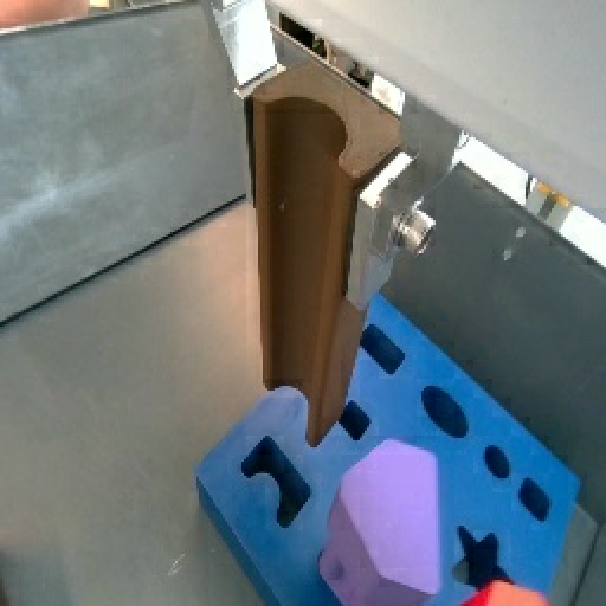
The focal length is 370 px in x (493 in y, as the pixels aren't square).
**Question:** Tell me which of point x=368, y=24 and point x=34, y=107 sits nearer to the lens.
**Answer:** point x=368, y=24

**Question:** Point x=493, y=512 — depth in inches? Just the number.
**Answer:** 11.4

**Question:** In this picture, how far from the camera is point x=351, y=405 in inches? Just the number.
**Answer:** 13.1

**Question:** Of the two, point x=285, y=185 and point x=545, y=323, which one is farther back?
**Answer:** point x=545, y=323

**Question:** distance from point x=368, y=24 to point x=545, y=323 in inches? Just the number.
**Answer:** 13.8

